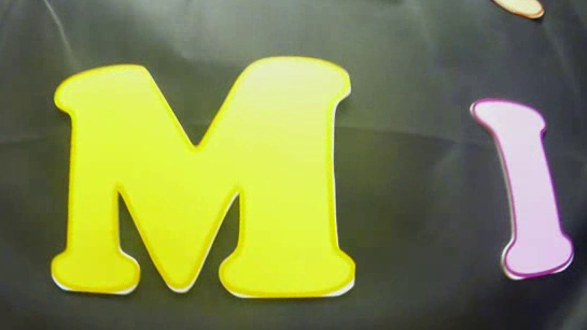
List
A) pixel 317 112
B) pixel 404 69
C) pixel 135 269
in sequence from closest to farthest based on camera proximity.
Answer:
pixel 135 269, pixel 317 112, pixel 404 69

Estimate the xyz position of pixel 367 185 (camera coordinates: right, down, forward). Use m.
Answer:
(0.092, 0.026, 0.420)

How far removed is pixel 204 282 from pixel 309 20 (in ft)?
1.45

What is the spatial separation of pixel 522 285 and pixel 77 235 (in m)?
0.65

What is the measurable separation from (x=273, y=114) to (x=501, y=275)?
41.8cm

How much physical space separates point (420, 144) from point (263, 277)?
28.8 cm

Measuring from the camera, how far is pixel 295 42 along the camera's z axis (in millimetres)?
466

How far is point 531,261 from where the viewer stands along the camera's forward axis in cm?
44.4

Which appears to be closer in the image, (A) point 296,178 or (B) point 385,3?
(A) point 296,178

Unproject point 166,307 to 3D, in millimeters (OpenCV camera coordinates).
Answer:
(-144, 184, 342)

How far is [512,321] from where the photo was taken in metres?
0.43

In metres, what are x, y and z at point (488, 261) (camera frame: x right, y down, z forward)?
(0.290, 0.140, 0.427)

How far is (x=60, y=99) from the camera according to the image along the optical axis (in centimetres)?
37.6

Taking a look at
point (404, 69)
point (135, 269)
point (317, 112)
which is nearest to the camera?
point (135, 269)

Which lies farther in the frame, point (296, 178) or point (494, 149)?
point (494, 149)

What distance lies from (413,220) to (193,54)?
14.73 inches

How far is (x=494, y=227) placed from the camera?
0.44m

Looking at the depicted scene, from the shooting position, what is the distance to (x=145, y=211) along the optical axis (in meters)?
0.36

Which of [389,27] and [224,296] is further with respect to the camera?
[389,27]

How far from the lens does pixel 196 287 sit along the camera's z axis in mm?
354

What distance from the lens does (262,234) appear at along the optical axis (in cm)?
37.6

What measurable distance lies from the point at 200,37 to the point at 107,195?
10.69 inches

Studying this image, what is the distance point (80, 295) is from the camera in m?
0.33
